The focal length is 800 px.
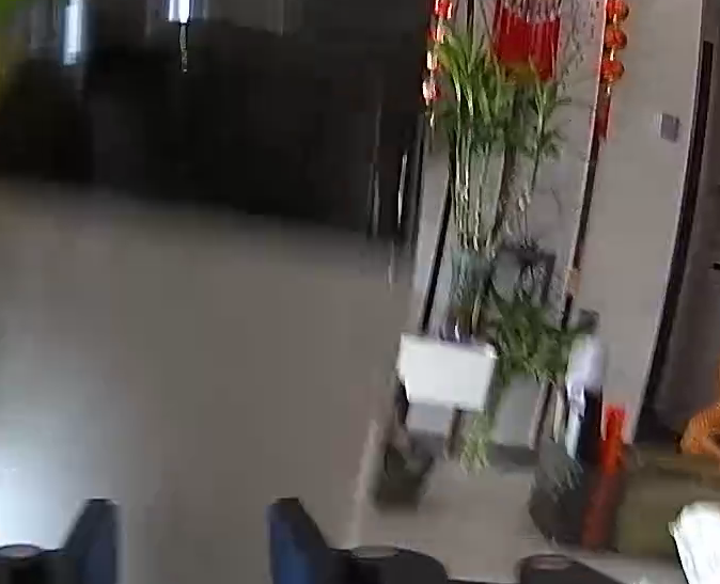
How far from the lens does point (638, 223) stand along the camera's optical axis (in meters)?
2.777

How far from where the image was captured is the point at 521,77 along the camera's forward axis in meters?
2.504

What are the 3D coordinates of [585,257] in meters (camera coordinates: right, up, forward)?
(0.796, 0.124, 2.739)

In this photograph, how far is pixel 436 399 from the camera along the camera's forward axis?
242.1 cm

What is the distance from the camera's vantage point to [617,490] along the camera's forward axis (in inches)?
29.16

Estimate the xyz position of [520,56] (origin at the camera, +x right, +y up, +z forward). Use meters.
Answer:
(0.558, 0.783, 2.582)

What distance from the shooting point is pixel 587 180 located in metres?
2.696

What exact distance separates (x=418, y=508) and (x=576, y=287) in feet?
6.823

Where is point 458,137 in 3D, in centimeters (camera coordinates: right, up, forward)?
(31.7, 47.9, 246.7)

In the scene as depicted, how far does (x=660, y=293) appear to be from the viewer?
2831 millimetres

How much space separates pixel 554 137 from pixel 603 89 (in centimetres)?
28.6

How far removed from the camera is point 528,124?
2535 mm

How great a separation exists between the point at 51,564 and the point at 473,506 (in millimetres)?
794

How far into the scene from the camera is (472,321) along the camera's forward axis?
2.603 meters

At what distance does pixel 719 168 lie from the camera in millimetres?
3852
